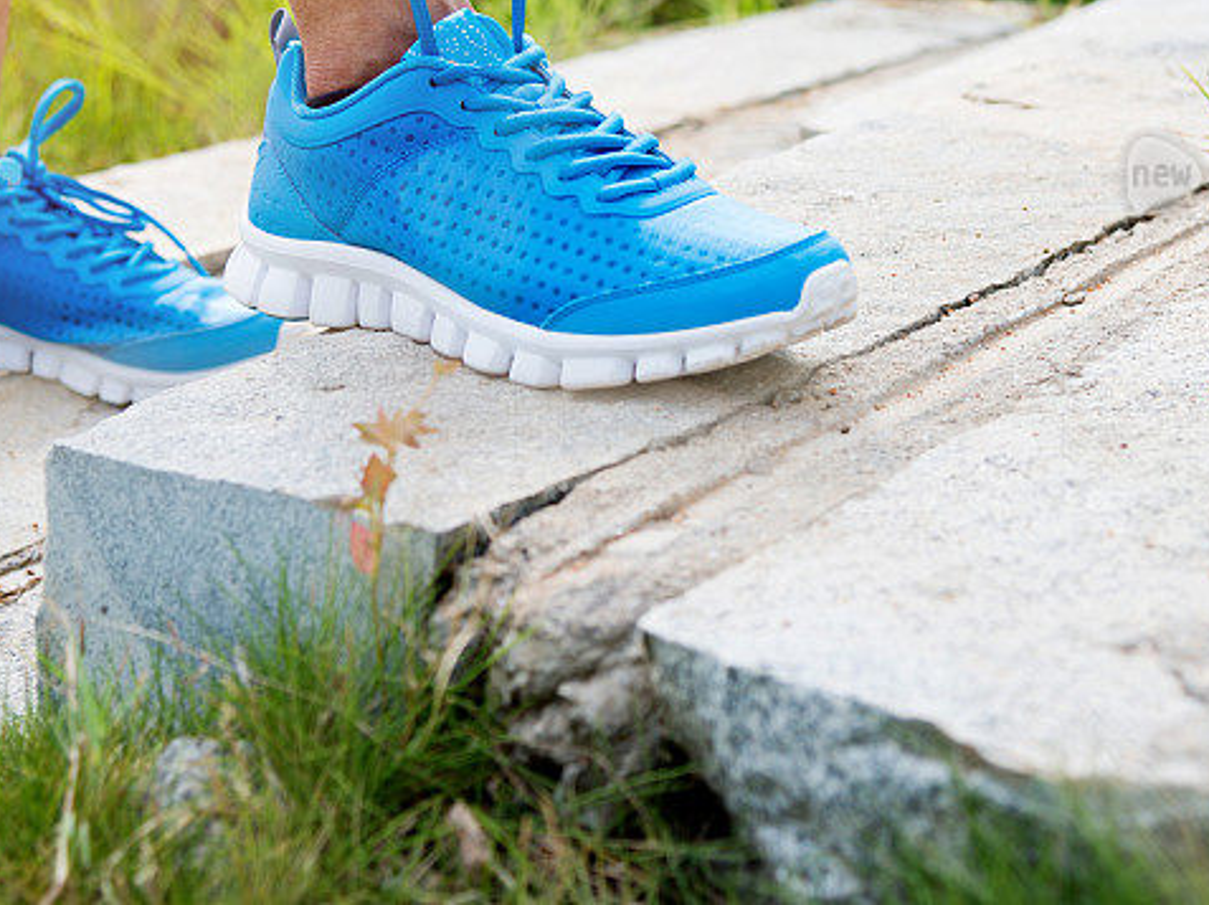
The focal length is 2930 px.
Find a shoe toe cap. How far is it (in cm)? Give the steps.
Location: (708, 292)
Edges: (553, 330), (847, 259)
Size in the image = sqrt((847 - 553)^2 + (330 - 259)^2) = 302 px
Physical size: about 12.8 cm
Distance from the camera = focal length * physical size / size in the image = 2930 * 12.8 / 302 = 124.2 cm
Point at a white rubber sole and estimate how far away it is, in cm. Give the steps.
Location: (498, 335)
Edges: (224, 285), (842, 320)
Size in the image = sqrt((842 - 224)^2 + (320 - 285)^2) = 619 px
Physical size: about 27.3 cm
Distance from the camera = focal length * physical size / size in the image = 2930 * 27.3 / 619 = 129.2 cm
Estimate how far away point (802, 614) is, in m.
1.074
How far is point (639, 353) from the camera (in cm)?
124.3
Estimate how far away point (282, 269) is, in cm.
135.1
